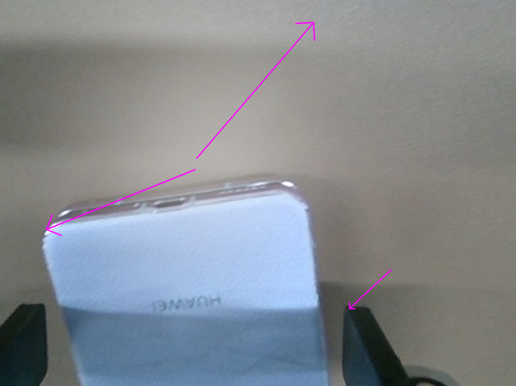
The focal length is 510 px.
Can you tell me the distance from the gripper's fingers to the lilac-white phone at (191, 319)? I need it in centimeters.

2.5

